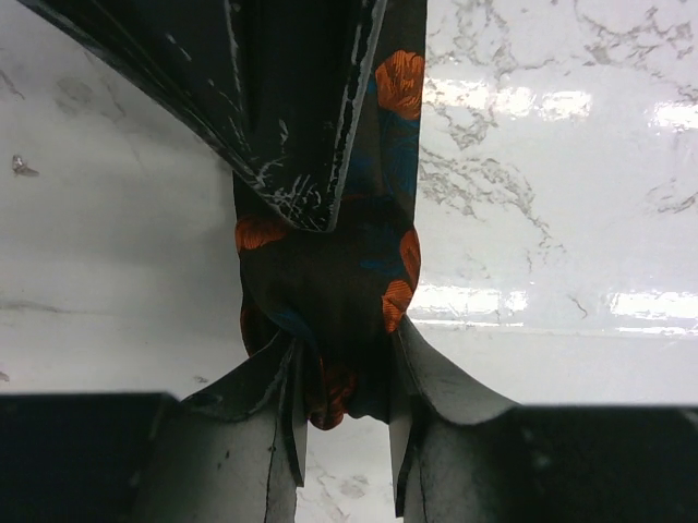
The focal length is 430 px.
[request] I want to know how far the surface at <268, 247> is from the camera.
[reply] 4.8 inches
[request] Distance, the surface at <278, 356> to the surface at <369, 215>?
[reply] 2.1 inches
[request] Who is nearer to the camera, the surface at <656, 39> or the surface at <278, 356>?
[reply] the surface at <278, 356>
